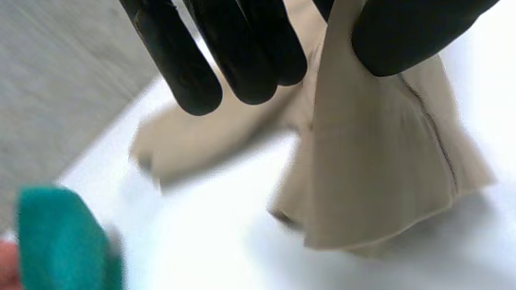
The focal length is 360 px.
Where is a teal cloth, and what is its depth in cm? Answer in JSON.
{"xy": [70, 270], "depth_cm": 29.3}
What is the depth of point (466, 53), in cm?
30.1
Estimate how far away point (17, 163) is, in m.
0.63
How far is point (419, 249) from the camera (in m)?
0.21
